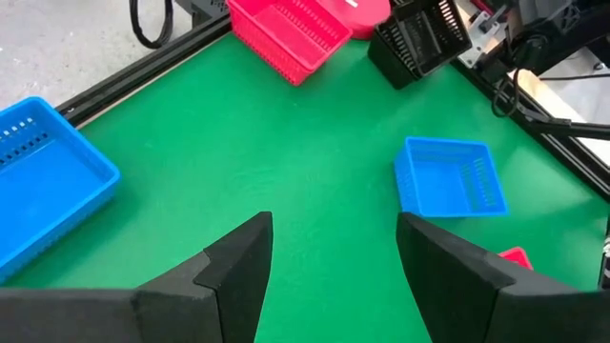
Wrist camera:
Width across the blue basket seen at (448, 182), please.
a) 270 mm b) 152 mm c) 478 mm d) 86 mm
=> b
